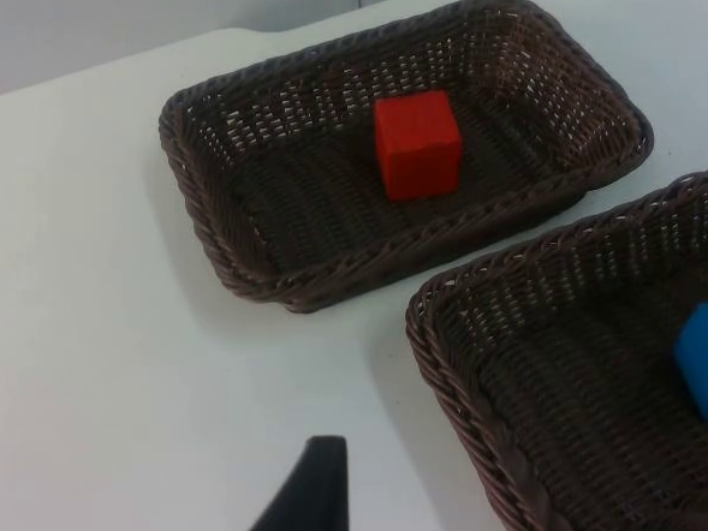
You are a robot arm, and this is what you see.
how far is the bare white table @ (111, 344) from the red cube @ (418, 144) in real life 23.7 centimeters
Please tell me the depth of the red cube @ (418, 144) as seen from the camera. 47.5 centimeters
closer to camera: the surface at (136, 219) or the surface at (460, 321)? the surface at (460, 321)
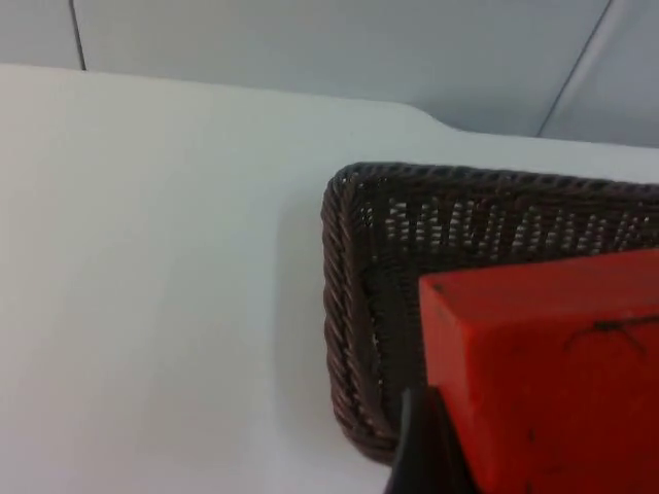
how far is the red cube @ (546, 377) from the surface at (627, 452) in real life 1.5 centimeters
Please tell me the depth of the red cube @ (546, 377) as seen from the camera. 8.2 centimeters
closer to camera: the surface at (150, 112) or the surface at (105, 278)? the surface at (105, 278)
